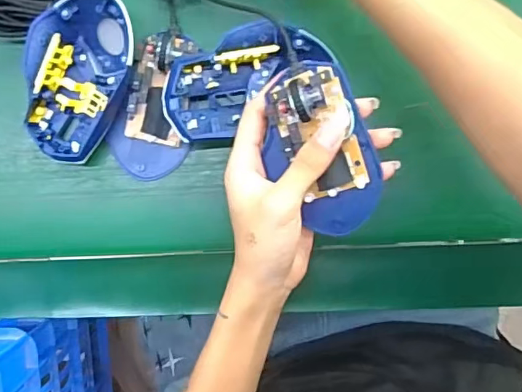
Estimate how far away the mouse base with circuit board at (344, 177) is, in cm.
31.9
